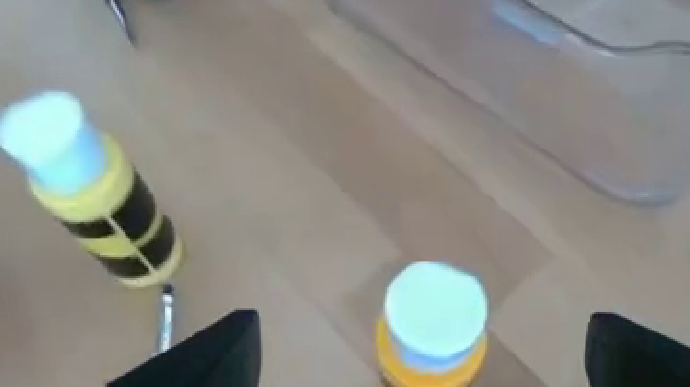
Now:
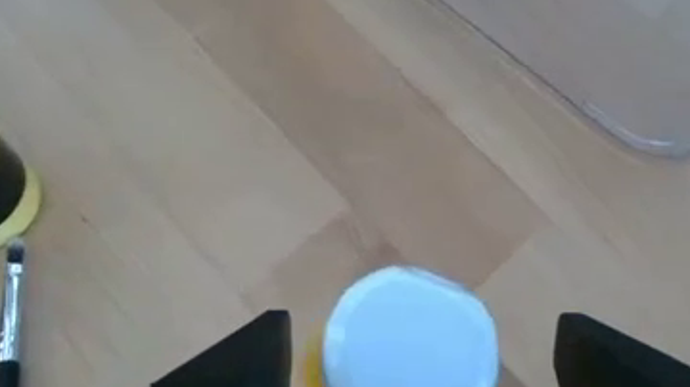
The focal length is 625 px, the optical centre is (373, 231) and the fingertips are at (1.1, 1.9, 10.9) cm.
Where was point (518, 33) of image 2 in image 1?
[525, 118]
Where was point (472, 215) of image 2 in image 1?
[494, 254]
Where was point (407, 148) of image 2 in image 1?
[443, 206]
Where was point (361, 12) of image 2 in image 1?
[406, 108]
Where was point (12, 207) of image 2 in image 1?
[167, 254]
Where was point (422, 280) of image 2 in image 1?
[438, 268]
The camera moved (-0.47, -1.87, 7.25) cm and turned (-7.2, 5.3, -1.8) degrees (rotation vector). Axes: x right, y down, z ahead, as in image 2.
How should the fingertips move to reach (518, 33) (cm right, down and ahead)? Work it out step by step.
Same point in image 1: (525, 118)
Lens distortion: small
Corrected for the turn = (525, 118) rotated by (7.2, -5.3, 1.8) degrees = (473, 42)
Shift in x = 473 - 518 = -45 px
Pixels from centre = 473 - 373 = 100 px
Depth = (focal length · move right - pixels from centre · move ahead) / shift = (625 · (-0.47) - 100 · 7.25) / (-45) = (-293.75 - 725) / (-45) = -1018.75 / (-45) = 22.6 cm
Right of the camera = (x - centre x) · depth / focal length = (518 - 373) · 22.6 / 625 = 5.2 cm
Down from the camera = (y - centre y) · depth / focal length = (33 - 231) · 22.6 / 625 = -7.2 cm
From the fingertips = (right, down, depth) - fingertips = (5.2, -7.2, 22.6) - (1.1, 1.9, 10.9) = (4.1, -9.1, 11.7) cm
Would closing now pinch that exact spot? no
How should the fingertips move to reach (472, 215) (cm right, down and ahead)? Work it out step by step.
Same point in image 1: (494, 254)
Lens distortion: small
Corrected for the turn = (494, 254) rotated by (7.2, -5.3, 1.8) degrees = (436, 178)
Shift in y = 178 - 215 = -37 px
Pixels from centre = 178 - 231 = -53 px
Depth = (focal length · move down - pixels from centre · move ahead) / shift = (625 · (-1.87) - (-53) · 7.25) / (-37) = (-1168.75 - (-384.25)) / (-37) = -784.5 / (-37) = 21.2 cm
Right of the camera = (x - centre x) · depth / focal length = (472 - 373) · 21.2 / 625 = 3.4 cm
Down from the camera = (y - centre y) · depth / focal length = (215 - 231) · 21.2 / 625 = -0.5 cm
From the fingertips = (right, down, depth) - fingertips = (3.4, -0.5, 21.2) - (1.1, 1.9, 10.9) = (2.3, -2.4, 10.3) cm
Would closing now pinch that exact spot? no
